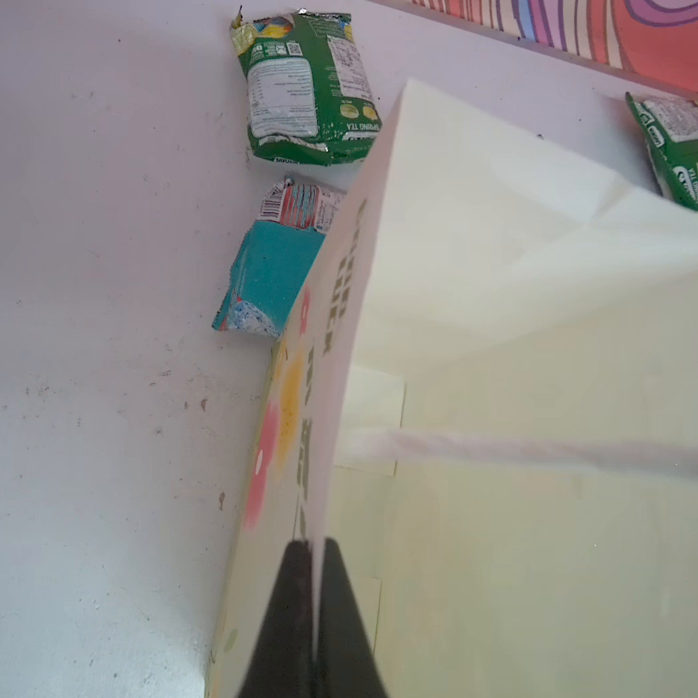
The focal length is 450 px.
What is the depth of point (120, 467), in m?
0.303
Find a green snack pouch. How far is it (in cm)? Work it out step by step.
Location: (314, 115)
Opposite edges: (294, 13), (320, 164)
Apparent size = √((320 - 294)² + (164 - 13)²) = 153 px
Real size ≈ 13.5 cm
Depth = focal length · real size / apparent size = 450 · 13.5 / 153 = 39.7 cm
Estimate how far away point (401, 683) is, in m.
0.282
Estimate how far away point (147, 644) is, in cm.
28.0
